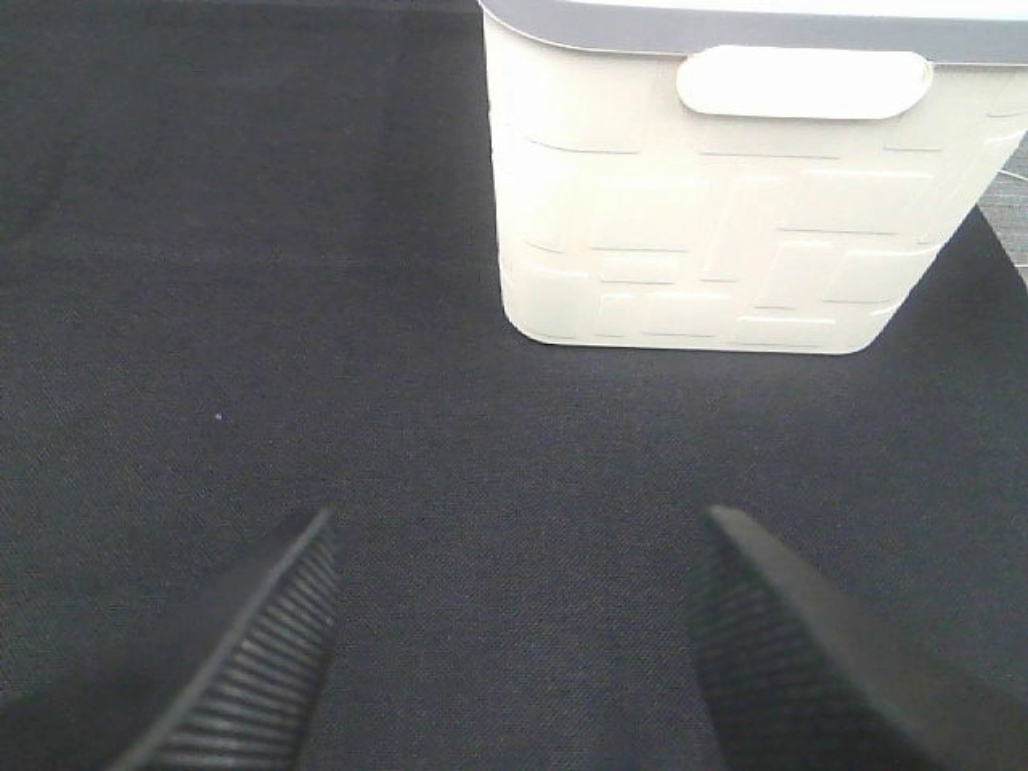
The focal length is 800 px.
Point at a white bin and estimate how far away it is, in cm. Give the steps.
Position in the image: (707, 191)
Endpoints: (493, 177), (995, 177)
Size in the image = 995 - 493 = 502 px
Physical size ≈ 21.0 cm
Distance = focal length * physical size / size in the image = 800 * 21.0 / 502 = 33.5 cm
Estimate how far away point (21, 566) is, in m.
0.358
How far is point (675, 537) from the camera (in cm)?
37.7
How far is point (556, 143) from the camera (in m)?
0.329
